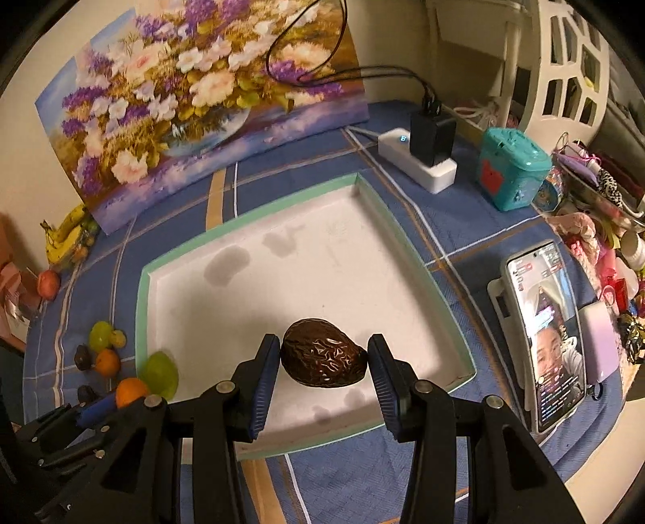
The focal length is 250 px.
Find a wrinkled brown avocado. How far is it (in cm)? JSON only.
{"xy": [322, 358], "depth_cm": 10.0}
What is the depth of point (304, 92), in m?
0.32
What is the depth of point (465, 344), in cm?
15.4
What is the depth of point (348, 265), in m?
0.23
